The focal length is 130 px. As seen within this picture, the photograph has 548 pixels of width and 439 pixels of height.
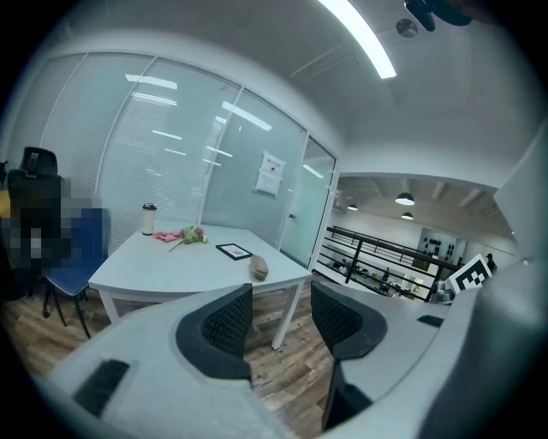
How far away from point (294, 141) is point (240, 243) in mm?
1559

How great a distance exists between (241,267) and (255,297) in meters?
1.040

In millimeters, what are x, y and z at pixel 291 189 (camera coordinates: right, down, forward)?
(203, -438, 1803)

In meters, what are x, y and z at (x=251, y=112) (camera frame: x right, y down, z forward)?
(-0.298, -1.232, 1.225)

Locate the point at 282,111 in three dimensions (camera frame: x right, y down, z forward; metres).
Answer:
(0.063, -1.429, 1.406)

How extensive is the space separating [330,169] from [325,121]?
0.901 metres

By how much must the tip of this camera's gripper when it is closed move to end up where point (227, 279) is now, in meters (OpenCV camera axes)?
(-0.217, 0.194, 0.384)

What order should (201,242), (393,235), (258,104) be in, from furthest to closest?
(393,235), (258,104), (201,242)

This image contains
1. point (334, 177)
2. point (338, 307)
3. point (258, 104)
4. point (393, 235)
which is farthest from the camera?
point (393, 235)

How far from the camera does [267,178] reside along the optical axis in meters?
1.536

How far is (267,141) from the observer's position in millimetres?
1430

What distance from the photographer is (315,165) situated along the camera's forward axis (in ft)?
6.999

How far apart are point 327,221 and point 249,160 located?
182.2 cm

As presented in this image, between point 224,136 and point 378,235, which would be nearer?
point 224,136

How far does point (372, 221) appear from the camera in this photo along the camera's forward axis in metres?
4.773

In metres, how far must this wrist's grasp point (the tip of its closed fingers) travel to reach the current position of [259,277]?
0.473

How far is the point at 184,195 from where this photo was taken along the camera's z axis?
106.4cm

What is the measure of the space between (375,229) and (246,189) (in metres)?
5.525

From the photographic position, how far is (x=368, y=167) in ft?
6.597

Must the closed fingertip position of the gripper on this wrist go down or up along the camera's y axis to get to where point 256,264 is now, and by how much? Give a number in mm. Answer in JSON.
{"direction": "down", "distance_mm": 150}

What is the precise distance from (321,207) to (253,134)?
1.741 metres

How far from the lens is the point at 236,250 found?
31.25 inches

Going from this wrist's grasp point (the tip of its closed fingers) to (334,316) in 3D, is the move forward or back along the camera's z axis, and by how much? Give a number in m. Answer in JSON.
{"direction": "back", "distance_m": 0.047}

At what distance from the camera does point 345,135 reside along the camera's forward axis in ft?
7.577

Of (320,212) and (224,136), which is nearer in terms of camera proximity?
(224,136)

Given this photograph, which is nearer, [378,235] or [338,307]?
[338,307]

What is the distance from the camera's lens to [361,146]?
6.956 ft
